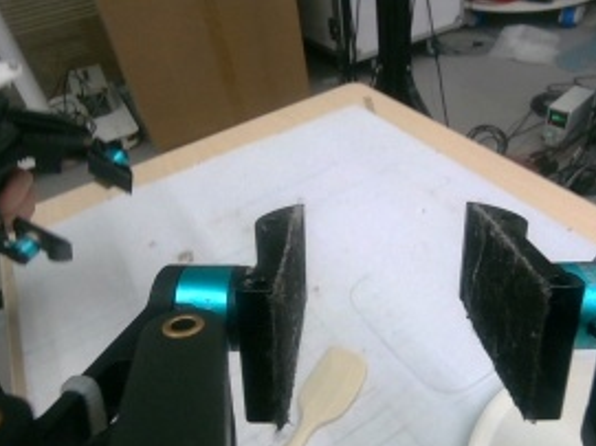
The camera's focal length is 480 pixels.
So how far away from us is the surface at (374, 240) in this picture? I need it in centimetres.
49.6
Which sits closer to the camera, the surface at (473, 25) or the surface at (357, 317), in this frame?
surface at (357, 317)
Which one is deeper in the image, the surface at (317, 286) or the surface at (339, 110)?
surface at (339, 110)
